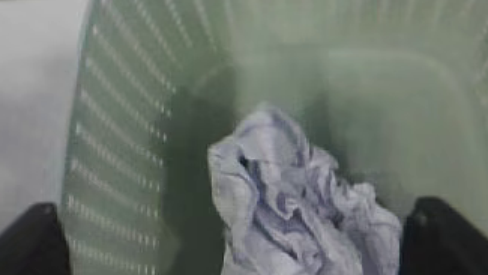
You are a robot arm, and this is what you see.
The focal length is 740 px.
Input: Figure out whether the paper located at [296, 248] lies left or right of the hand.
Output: right
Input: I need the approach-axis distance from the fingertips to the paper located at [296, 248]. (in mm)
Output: 100
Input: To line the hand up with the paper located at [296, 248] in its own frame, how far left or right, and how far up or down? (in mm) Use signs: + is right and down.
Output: 24, 84
